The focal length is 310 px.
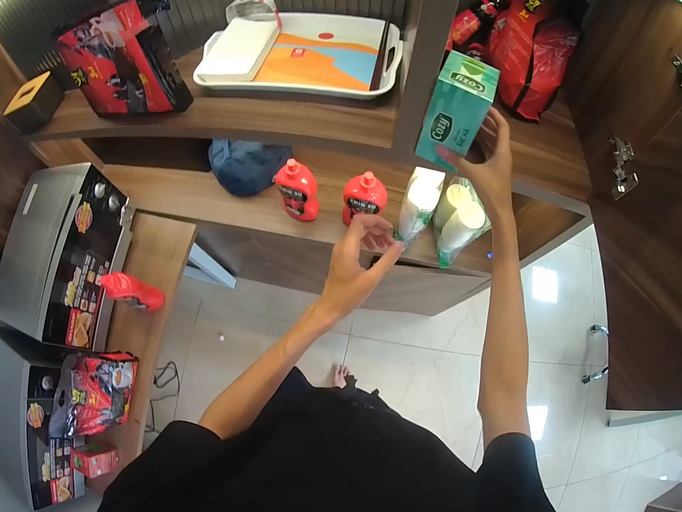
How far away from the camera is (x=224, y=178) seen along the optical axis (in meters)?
0.792

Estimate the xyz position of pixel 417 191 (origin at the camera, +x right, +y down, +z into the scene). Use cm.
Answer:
(17.2, -14.3, 67.1)

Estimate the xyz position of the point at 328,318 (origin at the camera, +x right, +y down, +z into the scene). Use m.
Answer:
(-0.015, 0.078, 0.386)

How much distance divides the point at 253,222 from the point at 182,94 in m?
0.477

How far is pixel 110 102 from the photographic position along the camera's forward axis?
0.433m

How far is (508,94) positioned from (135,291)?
91.6 centimetres

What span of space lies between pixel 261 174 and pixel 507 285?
0.703m

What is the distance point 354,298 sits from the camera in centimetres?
38.5

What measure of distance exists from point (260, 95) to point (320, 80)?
10.7 centimetres

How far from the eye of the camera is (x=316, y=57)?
0.506 m

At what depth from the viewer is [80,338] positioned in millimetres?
590

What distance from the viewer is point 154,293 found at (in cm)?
71.1

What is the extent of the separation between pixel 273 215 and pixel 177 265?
0.323 meters

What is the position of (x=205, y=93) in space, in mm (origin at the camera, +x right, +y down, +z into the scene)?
(-238, -291, 464)

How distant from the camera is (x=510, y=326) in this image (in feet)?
1.179

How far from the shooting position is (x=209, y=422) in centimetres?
34.2

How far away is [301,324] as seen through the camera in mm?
393

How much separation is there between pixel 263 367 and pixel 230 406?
6.9cm
